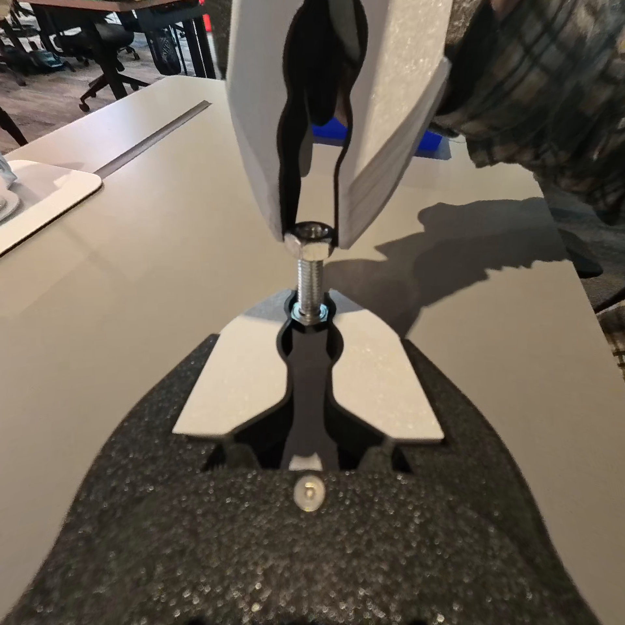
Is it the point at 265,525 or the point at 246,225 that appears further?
the point at 246,225

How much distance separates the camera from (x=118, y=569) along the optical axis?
4.0 cm

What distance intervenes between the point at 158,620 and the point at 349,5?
6.80 inches

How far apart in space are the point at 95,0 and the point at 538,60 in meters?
2.40

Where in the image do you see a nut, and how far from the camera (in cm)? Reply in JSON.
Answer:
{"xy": [309, 317], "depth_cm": 11.2}

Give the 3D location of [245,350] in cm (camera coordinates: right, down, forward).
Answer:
(-2.2, 1.3, 8.7)

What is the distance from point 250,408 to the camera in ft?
0.23

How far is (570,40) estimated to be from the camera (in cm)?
15.0

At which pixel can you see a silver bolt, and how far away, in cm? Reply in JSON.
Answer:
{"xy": [308, 284], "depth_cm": 10.3}

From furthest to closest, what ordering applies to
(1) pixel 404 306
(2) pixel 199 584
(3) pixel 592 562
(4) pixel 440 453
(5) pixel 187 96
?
(5) pixel 187 96
(1) pixel 404 306
(3) pixel 592 562
(4) pixel 440 453
(2) pixel 199 584

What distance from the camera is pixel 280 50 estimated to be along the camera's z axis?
8.2 centimetres

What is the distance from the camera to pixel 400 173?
85 millimetres

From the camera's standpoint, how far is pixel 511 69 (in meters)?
0.15

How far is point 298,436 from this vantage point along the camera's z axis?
6.93 inches

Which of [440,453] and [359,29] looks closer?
[440,453]

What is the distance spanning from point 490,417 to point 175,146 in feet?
1.74

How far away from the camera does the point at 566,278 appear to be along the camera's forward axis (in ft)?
0.87

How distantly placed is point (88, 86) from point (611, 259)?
448.6cm

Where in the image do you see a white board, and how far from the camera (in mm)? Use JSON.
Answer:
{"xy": [50, 196], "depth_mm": 320}

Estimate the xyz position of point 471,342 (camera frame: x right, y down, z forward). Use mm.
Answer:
(134, 25, 221)

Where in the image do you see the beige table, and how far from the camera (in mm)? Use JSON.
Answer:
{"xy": [169, 270], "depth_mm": 260}
